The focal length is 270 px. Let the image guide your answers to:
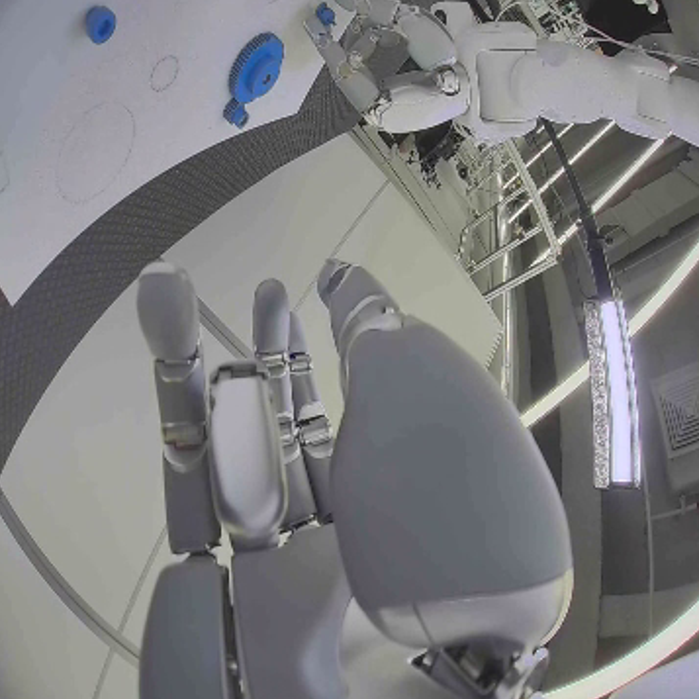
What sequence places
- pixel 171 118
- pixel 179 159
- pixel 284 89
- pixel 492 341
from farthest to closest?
pixel 492 341
pixel 284 89
pixel 179 159
pixel 171 118

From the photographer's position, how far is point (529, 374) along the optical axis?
2281mm

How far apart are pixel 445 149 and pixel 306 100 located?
1676mm

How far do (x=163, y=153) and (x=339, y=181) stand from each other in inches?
42.34

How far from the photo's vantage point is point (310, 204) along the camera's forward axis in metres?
1.088

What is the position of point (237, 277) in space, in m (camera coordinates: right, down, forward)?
(-0.449, -0.234, 0.995)

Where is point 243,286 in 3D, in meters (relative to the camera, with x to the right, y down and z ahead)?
(-0.426, -0.203, 1.005)

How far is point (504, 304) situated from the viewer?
229.2cm

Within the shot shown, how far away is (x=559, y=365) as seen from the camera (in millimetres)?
1995

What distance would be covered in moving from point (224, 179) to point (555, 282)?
10.117ft

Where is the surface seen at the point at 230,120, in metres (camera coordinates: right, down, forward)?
(-0.120, -0.181, 0.210)

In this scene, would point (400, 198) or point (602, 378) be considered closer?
point (602, 378)

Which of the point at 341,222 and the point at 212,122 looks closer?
the point at 212,122

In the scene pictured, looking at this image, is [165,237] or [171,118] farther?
[165,237]

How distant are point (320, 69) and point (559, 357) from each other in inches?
106.80

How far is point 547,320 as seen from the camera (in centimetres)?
225.5

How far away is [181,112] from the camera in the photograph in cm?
16.0

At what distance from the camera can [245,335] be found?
3.291ft

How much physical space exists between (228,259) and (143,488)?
0.815 meters

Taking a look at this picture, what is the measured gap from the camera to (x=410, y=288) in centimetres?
124.4

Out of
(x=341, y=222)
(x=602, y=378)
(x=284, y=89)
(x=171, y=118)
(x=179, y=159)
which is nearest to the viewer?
(x=171, y=118)

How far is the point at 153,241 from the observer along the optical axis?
0.258 meters

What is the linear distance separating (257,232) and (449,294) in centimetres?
96.9
